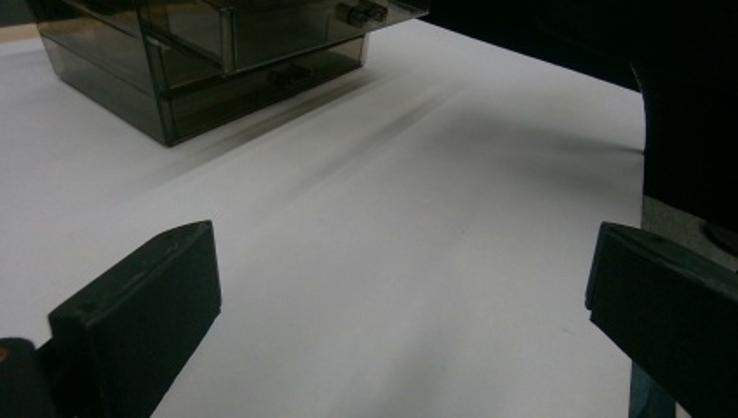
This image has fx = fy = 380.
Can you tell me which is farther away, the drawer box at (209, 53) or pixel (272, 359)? I'd go with the drawer box at (209, 53).
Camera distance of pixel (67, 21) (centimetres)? The depth is 24.3 centimetres.
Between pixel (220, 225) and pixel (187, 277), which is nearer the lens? Closer: pixel (187, 277)
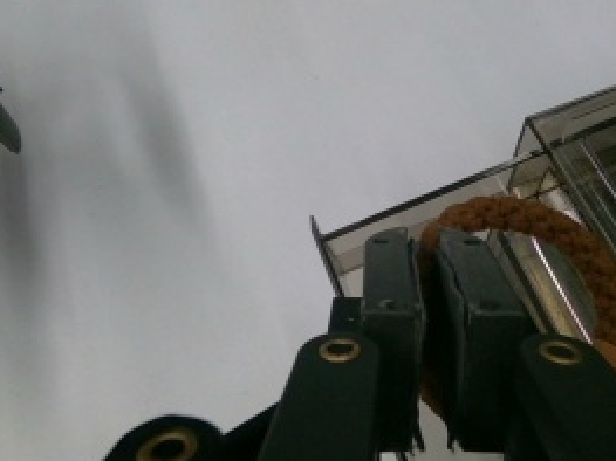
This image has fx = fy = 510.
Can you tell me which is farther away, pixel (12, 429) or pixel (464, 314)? I'd go with pixel (12, 429).
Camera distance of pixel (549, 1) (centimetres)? The depth is 26.8 centimetres.
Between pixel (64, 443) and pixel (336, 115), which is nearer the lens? Closer: pixel (64, 443)
